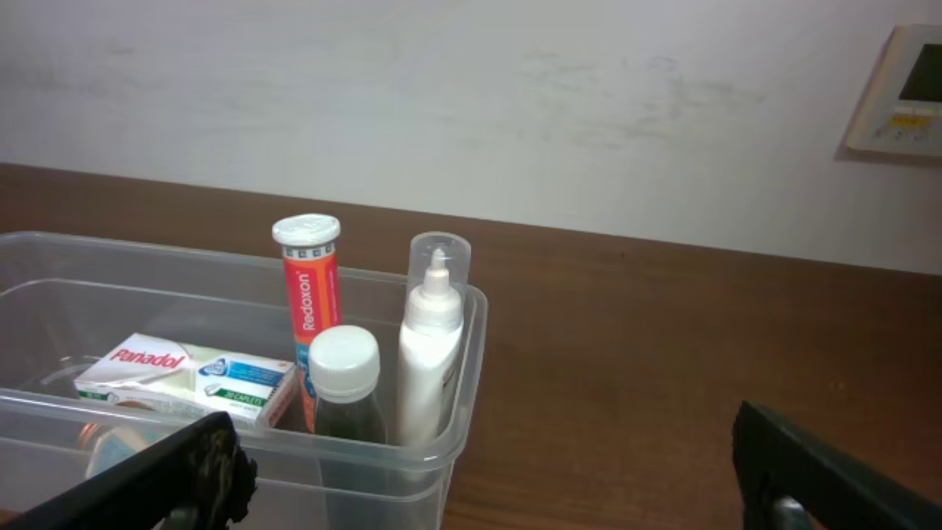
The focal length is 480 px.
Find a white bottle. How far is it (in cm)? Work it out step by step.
Position in the image: (433, 323)
Opposite edges: (401, 336), (459, 344)
Apparent span = sqrt((459 - 401)^2 + (344 - 336)^2) = 59 px
Physical span ≈ 3.0 cm
Distance from the camera = focal length * physical span / apparent span = 480 * 3.0 / 59 = 24.4 cm
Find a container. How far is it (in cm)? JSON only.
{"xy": [90, 289], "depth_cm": 32.5}
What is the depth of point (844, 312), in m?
0.49
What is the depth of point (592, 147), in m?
0.57
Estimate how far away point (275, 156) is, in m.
0.64
